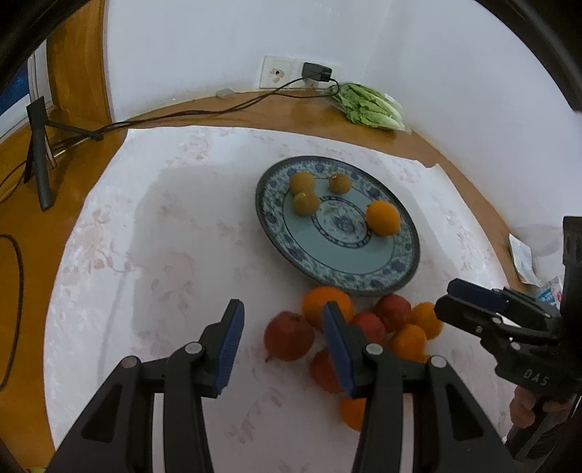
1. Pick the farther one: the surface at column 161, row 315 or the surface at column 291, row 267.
The surface at column 291, row 267
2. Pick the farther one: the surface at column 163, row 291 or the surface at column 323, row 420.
The surface at column 163, row 291
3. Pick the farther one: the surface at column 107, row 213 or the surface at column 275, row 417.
The surface at column 107, row 213
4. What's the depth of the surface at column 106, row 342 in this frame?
About 111 mm
